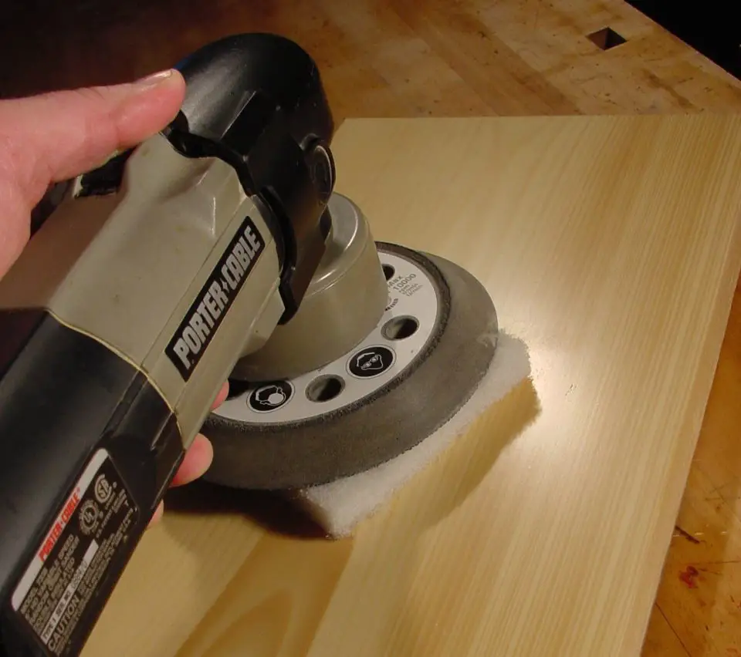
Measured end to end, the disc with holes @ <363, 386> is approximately 141 millimetres.
